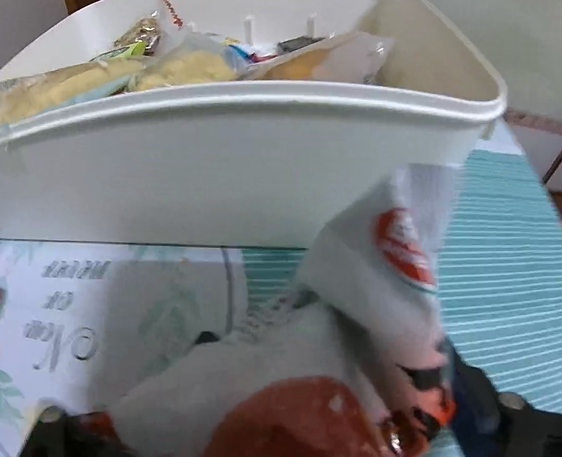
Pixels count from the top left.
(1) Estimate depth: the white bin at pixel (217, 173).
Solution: Around 10.5 centimetres.
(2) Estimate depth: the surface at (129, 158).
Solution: Around 10.1 centimetres.
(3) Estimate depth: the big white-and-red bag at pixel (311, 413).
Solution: Around 5.9 centimetres.
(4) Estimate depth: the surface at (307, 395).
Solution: Around 6.2 centimetres.
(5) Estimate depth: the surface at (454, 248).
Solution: Around 14.4 centimetres.
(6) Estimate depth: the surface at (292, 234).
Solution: Around 13.7 centimetres.
